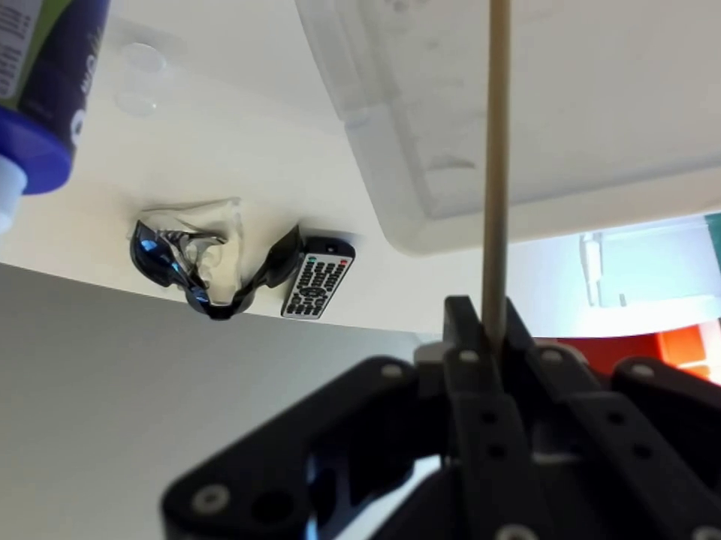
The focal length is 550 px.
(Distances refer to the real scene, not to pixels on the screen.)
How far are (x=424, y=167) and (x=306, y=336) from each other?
5.587 ft

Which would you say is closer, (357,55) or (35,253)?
(357,55)

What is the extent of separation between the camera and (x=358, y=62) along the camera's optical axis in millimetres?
220

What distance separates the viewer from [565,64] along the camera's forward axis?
204mm

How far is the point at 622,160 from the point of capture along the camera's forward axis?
0.696 feet

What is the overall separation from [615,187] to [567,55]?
0.055 m

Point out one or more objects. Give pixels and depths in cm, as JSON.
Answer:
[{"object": "plastic lid", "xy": [642, 112], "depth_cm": 20.4}, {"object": "chopsticks", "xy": [497, 150], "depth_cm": 13.9}]

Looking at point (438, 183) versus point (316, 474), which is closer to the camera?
point (316, 474)

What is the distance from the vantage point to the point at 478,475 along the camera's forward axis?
0.266 feet

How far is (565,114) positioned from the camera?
211 millimetres

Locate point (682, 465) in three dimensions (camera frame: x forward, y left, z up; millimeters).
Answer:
(84, -50, -30)

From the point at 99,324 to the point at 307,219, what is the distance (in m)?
1.438

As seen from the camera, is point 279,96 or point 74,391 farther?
point 74,391

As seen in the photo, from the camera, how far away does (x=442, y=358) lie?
0.422 ft

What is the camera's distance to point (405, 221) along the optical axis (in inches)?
9.84

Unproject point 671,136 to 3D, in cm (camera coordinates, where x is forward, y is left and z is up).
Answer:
(20.5, -11.7, 5.0)

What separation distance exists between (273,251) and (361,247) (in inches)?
3.54

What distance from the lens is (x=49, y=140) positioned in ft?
0.556
